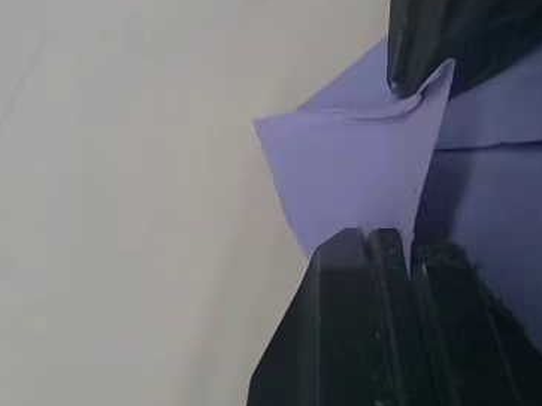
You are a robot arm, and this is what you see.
Determine whether the point at <312, 150> is positioned at a distance of less than 0.3 metres from the camera. Write 1 for yes and 0 for no. Answer: 1
Determine whether the point at <475, 184> is positioned at a distance of less than 0.05 metres from the camera. Write 1 for yes and 0 for no. Answer: 0
Determine whether the point at <253, 5> is positioned at a distance of less than 0.4 metres from the camera. Write 1 for yes and 0 for no. Answer: 1
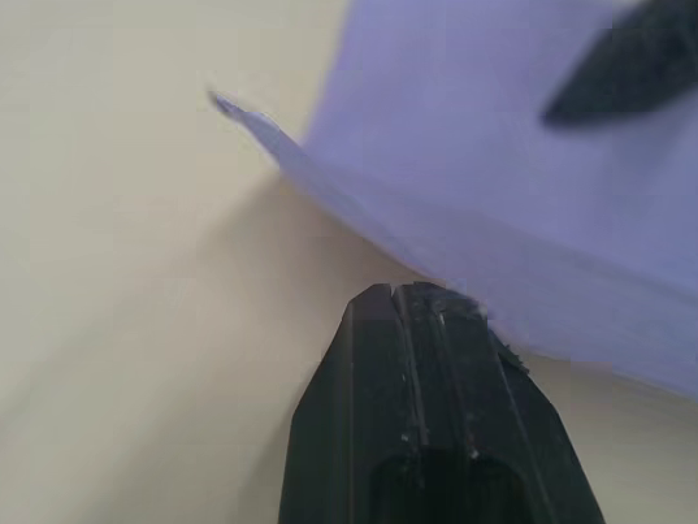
Determine whether the point at <449, 515> is positioned at a distance of less than 0.1 metres from the camera. Write 1 for yes and 0 for no. Answer: 1
Determine whether the point at <519, 402> is positioned at a distance of less than 0.04 metres from the camera. Write 1 for yes and 0 for no. Answer: 0
Determine whether the point at <399, 364> is positioned at a distance of less than 0.2 metres from the camera. Write 1 for yes and 0 for no. Answer: 1
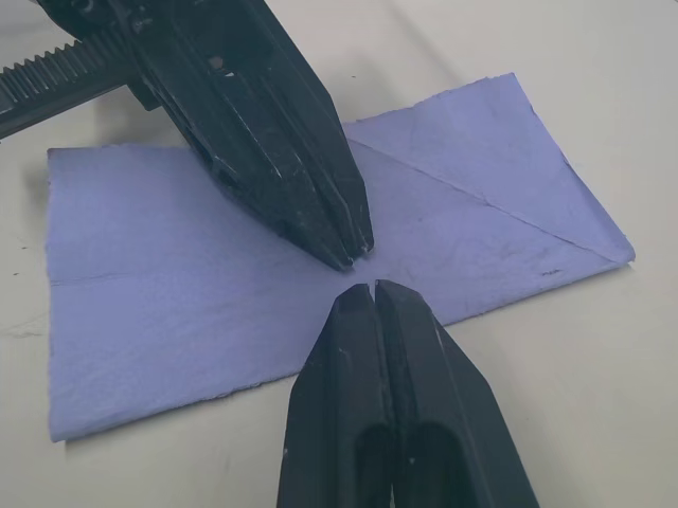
Determine whether the point at <108, 384> is positioned at a distance of less than 0.039 metres from the camera. Write 1 for yes and 0 for no. Answer: 0
Determine whether the point at <248, 221> is positioned at a distance of less than 0.23 metres from the camera. Write 1 for yes and 0 for no. Answer: 1
Determine whether the point at <287, 105> is positioned at a distance of less than 0.04 metres from the camera. Write 1 for yes and 0 for no. Answer: 0
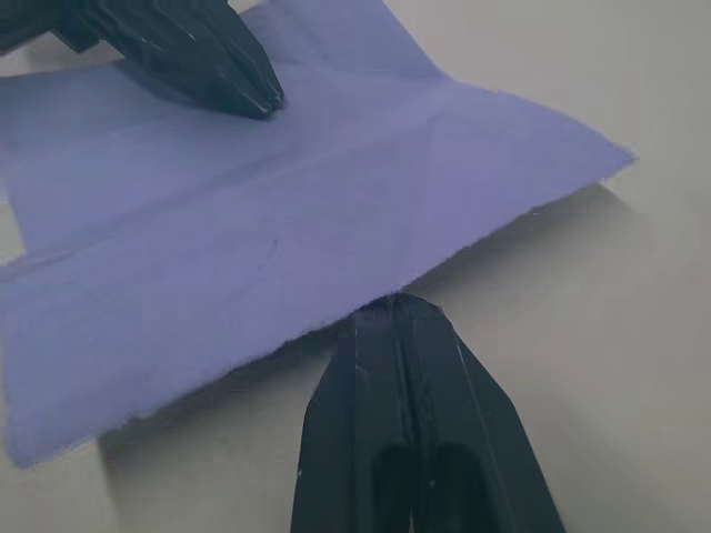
Determine whether the point at <336, 303> is positioned at a distance of less than 0.04 metres from the camera. Write 1 for yes and 0 for no. Answer: 0
Determine whether the point at <132, 275> is positioned at a distance of less than 0.04 metres from the camera. Write 1 for yes and 0 for no. Answer: 0
Determine whether the point at <54, 317> is positioned at a distance of less than 0.06 metres from the camera. Write 1 for yes and 0 for no. Answer: 0
